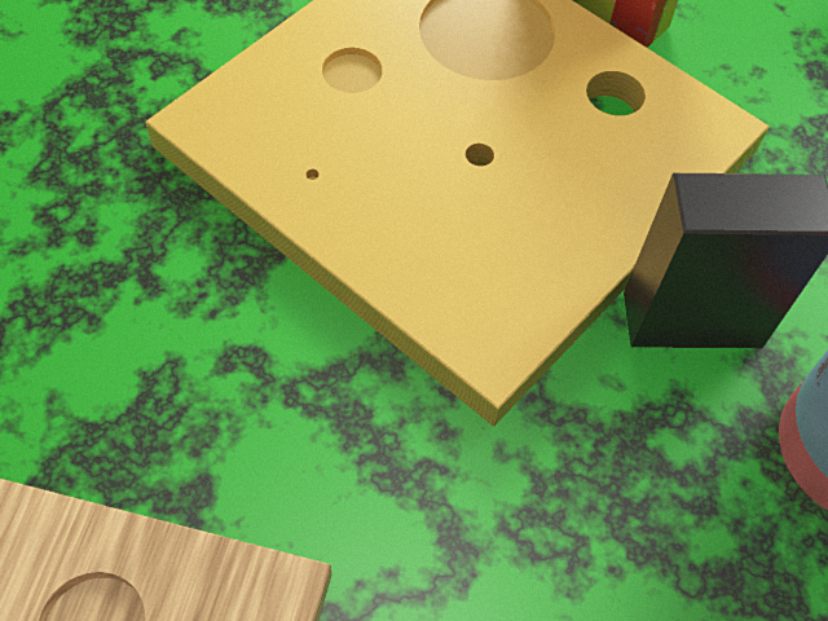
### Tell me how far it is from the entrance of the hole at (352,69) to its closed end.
0.3 centimetres

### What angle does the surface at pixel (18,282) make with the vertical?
90°

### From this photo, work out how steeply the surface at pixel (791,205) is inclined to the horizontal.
0°

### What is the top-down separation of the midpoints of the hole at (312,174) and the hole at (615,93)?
11.2 centimetres

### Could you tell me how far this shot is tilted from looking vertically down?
30°

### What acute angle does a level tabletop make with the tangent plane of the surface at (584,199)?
0°

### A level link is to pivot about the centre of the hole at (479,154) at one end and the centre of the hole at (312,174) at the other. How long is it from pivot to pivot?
5.7 centimetres

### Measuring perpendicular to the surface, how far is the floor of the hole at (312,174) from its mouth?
0.4 centimetres

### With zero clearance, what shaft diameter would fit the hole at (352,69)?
2.2 centimetres

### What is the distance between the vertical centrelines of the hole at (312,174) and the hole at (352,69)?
4.8 centimetres

